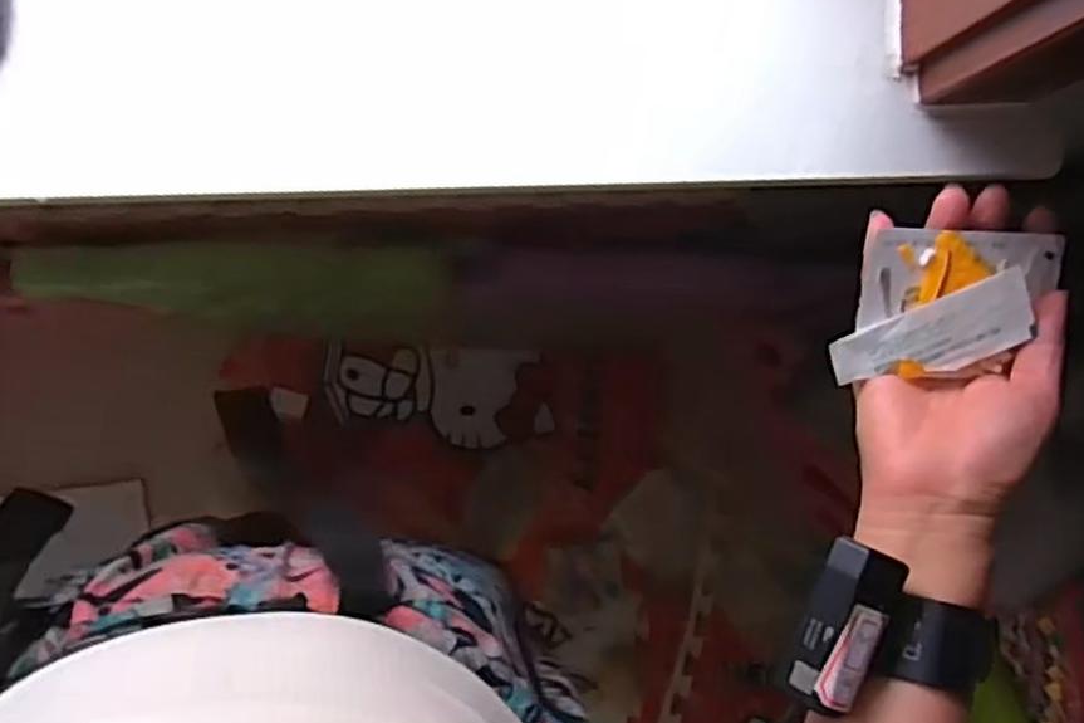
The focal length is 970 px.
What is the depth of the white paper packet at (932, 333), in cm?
44.6
